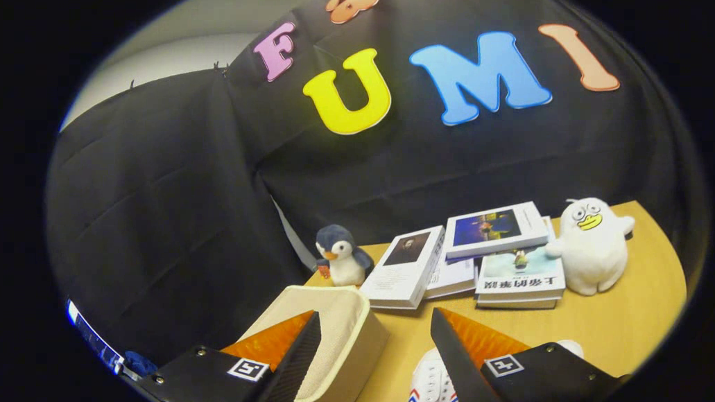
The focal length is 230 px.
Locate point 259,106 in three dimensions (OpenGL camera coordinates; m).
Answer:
(-0.504, 0.564, -0.999)

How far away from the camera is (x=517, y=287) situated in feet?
0.972

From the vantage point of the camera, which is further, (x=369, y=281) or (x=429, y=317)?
(x=369, y=281)

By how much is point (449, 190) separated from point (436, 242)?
25.5 centimetres

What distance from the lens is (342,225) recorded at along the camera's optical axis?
1021mm

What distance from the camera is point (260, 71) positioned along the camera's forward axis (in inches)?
35.97

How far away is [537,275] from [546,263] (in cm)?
4.1

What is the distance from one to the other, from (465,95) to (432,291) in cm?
61.9

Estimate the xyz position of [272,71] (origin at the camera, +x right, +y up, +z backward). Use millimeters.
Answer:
(-419, 730, -876)

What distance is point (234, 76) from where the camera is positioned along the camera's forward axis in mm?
1028

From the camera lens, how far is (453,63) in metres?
0.522

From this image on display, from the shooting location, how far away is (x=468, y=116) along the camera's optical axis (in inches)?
22.82

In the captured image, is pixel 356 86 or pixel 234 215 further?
pixel 234 215

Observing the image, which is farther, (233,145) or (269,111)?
(233,145)

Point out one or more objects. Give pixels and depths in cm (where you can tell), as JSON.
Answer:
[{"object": "storage box", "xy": [341, 353], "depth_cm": 26.0}, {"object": "black cloth wall", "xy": [188, 193], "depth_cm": 85.3}, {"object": "white plush duck", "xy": [591, 245]}, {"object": "wooden table", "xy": [618, 325]}, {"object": "small plush penguin", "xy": [341, 255], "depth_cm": 57.7}, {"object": "white shoe", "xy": [431, 401]}]

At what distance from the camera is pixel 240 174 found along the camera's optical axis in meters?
1.107

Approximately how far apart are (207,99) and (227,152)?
436 millimetres

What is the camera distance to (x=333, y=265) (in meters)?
0.604
